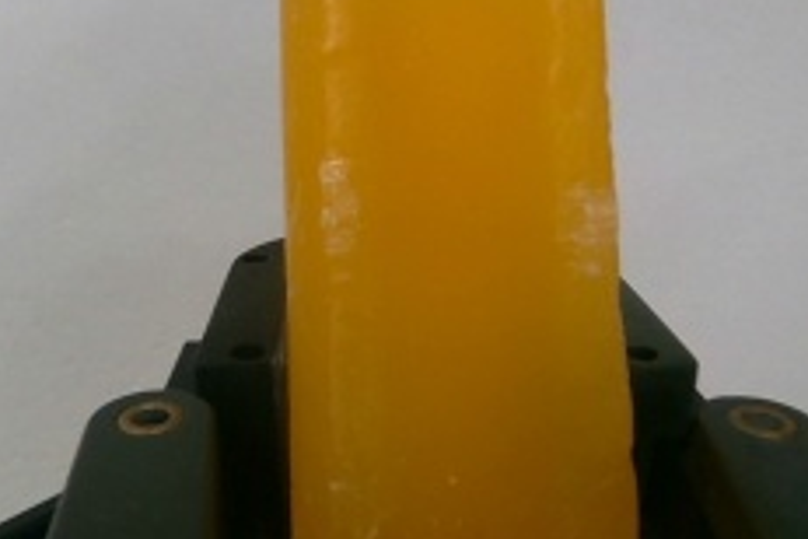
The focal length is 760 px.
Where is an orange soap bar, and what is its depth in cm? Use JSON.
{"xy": [463, 481], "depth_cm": 7.5}
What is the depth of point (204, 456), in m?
0.071
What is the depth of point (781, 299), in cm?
17.6
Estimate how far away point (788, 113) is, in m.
0.187
